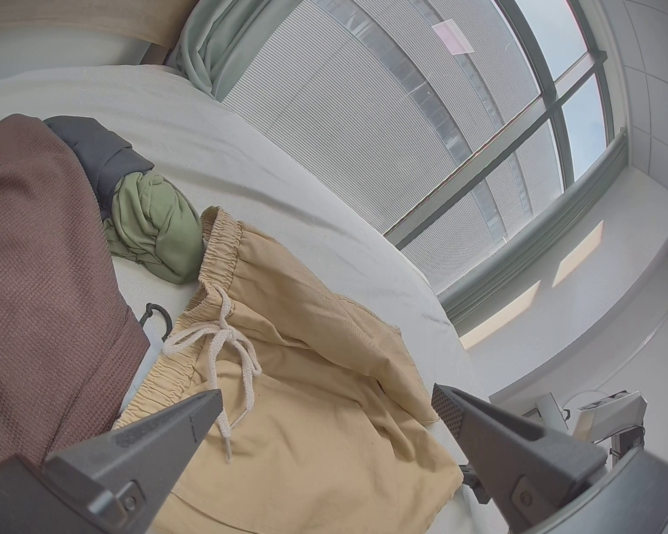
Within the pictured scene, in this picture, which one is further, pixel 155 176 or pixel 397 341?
pixel 397 341

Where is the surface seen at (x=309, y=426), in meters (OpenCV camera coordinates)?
(-0.024, 0.161, 0.196)

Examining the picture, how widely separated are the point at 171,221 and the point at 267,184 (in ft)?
1.163

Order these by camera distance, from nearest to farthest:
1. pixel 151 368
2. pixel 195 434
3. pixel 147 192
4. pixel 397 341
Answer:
1. pixel 195 434
2. pixel 151 368
3. pixel 147 192
4. pixel 397 341

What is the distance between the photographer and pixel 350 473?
17.7cm

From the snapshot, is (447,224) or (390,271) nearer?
(390,271)

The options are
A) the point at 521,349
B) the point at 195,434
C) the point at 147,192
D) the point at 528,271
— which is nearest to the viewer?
the point at 195,434

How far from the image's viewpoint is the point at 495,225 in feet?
5.011

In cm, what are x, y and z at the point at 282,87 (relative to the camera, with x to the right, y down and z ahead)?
(-23.7, -87.0, 90.3)

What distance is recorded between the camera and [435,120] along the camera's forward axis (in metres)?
1.125

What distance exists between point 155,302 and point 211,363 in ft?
0.282

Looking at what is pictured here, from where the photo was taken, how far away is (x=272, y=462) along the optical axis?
0.474 feet

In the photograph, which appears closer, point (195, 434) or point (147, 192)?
point (195, 434)

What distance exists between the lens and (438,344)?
2.379 feet

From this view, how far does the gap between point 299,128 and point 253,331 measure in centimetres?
115.7

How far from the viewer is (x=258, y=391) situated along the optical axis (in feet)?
0.600

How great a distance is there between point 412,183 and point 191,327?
147.8 cm

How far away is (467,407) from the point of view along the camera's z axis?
0.219 ft

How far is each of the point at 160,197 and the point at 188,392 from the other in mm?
185

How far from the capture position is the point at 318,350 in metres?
0.218

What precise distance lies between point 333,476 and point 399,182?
4.761 feet

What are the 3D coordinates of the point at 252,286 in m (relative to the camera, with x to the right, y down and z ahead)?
(-0.075, 0.017, 0.198)

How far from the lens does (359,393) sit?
25.8 cm
